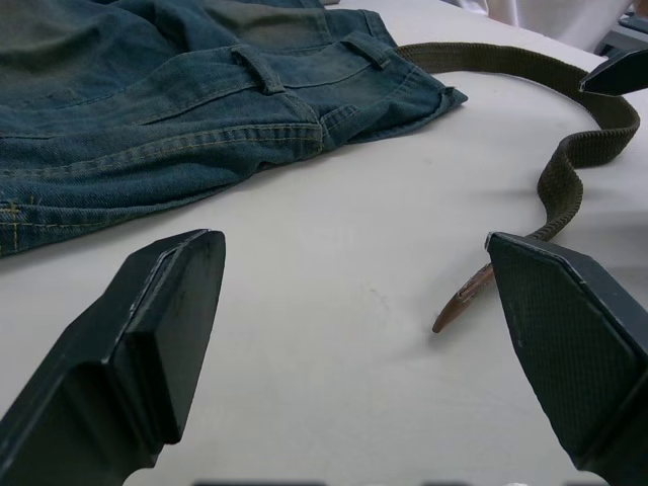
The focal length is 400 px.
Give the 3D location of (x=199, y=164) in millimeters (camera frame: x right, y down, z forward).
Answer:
(-69, -43, 227)

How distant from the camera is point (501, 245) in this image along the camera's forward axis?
0.09 metres

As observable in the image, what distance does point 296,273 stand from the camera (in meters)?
0.19

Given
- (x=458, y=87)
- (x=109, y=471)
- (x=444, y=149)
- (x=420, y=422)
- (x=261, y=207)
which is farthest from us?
(x=458, y=87)

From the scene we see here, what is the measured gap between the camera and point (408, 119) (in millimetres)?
321

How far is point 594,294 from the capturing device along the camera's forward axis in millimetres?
65

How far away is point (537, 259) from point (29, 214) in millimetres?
201

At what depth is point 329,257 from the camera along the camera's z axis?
19.9 centimetres

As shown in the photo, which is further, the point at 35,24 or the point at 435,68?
the point at 435,68

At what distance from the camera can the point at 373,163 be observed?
0.28 meters

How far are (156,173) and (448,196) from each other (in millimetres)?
175

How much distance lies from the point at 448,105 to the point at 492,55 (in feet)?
0.53

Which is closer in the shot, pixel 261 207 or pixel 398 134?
pixel 261 207

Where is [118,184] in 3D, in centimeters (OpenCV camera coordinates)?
(-10.3, -2.9, 20.3)

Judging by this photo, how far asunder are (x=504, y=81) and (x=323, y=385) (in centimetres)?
41.6

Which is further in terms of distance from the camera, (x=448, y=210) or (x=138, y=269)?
(x=448, y=210)

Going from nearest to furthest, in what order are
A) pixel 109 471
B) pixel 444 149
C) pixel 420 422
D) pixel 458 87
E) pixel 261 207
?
pixel 109 471 < pixel 420 422 < pixel 261 207 < pixel 444 149 < pixel 458 87

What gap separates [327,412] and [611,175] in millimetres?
288

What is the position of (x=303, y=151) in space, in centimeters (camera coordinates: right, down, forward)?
(-1.2, -5.9, 26.2)

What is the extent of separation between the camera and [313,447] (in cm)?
13.2

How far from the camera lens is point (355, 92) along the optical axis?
32.1cm

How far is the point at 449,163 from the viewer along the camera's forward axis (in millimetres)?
287

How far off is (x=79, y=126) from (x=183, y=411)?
21.9 cm
